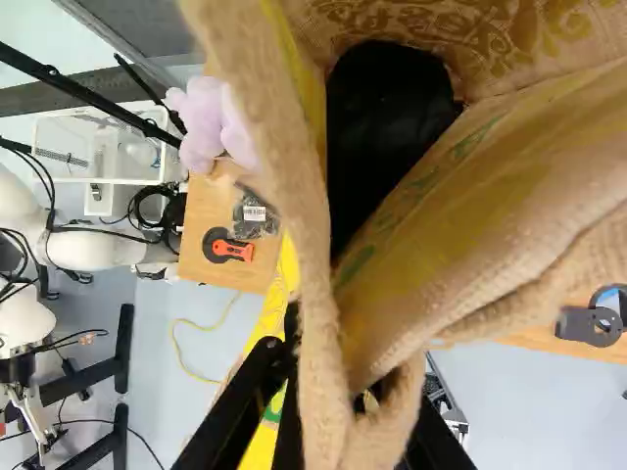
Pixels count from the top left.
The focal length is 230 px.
Tell me if the spot at (150, 21) is nearer to the camera than 45cm.
(A) No
(B) Yes
Answer: A
is the camera less than 30cm away from the spot at (209, 244)
(A) No
(B) Yes
Answer: A
What depth does the camera see the spot at (513, 411) at?
(A) 106.0cm
(B) 54.7cm
Answer: A
How far is the spot at (119, 94) from me, looking through this camera?
(A) 87.9cm
(B) 158.3cm
Answer: B
How far off is the spot at (150, 21) from the spot at (113, 332)?
(A) 183.8cm
(B) 108.1cm
Answer: A
Looking at this photo, what's the depth of the spot at (113, 332)?
(A) 101.9cm
(B) 158.1cm
Answer: B
